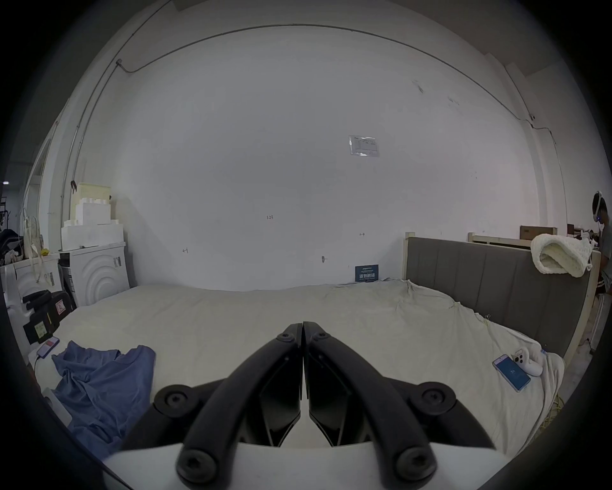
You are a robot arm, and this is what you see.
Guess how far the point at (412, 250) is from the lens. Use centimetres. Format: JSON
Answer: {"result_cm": 105.6}
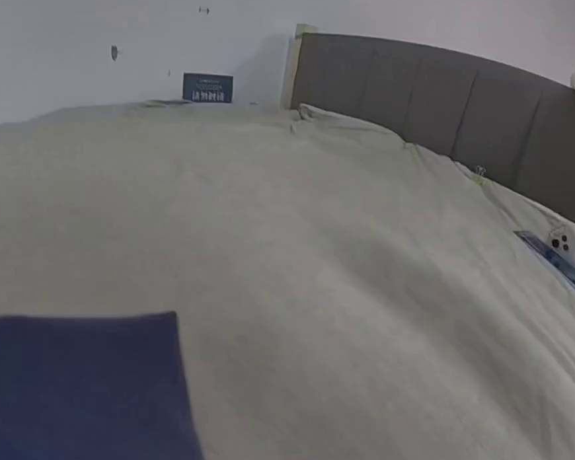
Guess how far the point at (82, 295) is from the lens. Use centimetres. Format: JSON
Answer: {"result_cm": 20.2}
